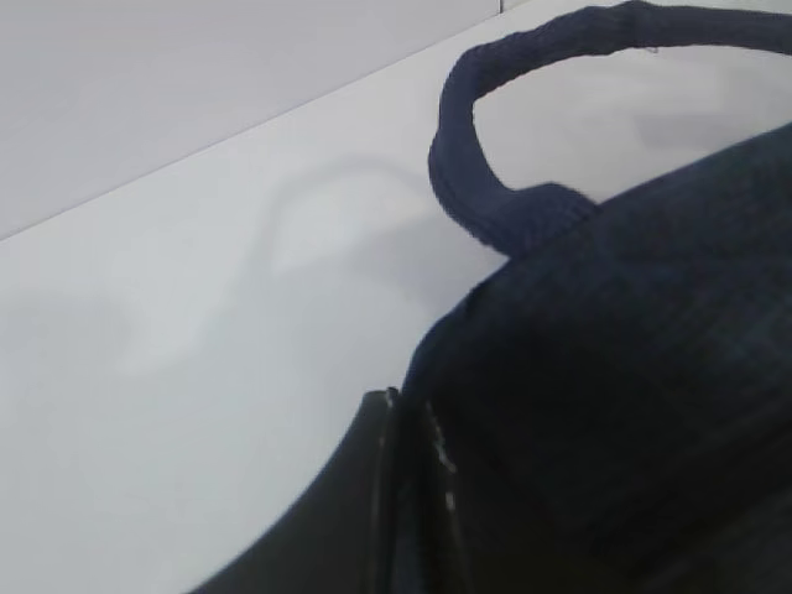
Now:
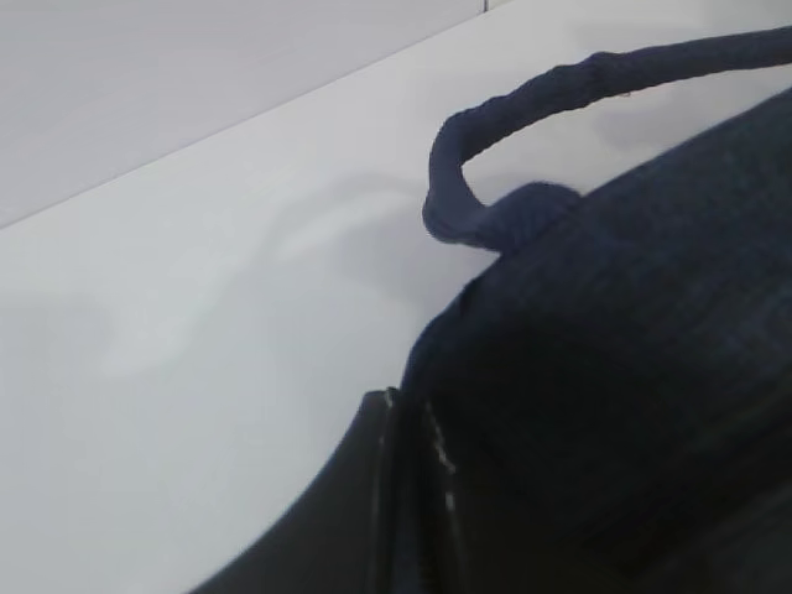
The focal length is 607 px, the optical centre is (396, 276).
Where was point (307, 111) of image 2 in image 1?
[325, 111]
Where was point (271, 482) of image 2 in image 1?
[286, 477]
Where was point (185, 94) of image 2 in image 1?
[204, 94]
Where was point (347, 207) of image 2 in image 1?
[363, 206]
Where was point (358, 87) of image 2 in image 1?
[375, 86]
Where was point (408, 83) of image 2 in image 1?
[426, 82]
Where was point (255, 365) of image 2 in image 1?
[271, 362]
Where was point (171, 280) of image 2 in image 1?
[190, 277]
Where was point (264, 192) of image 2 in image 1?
[281, 191]
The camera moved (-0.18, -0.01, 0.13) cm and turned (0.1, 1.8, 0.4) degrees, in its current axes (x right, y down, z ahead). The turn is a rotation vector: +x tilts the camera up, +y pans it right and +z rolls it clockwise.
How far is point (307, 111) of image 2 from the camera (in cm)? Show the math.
Match in image 1: (325, 111)
Lens distortion: small
Without the rotation = (325, 111) rotated by (-0.1, -1.8, -0.4) degrees = (304, 112)
Parallax in x = 304 − 307 = -3 px, too small to triangulate
Depth ≈ 42.3 cm
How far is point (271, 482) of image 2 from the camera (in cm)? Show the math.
Match in image 1: (286, 477)
Lens distortion: small
Without the rotation = (286, 477) rotated by (-0.1, -1.8, -0.4) degrees = (268, 480)
Parallax in x = 268 − 271 = -3 px, too small to triangulate
Depth ≈ 26.7 cm
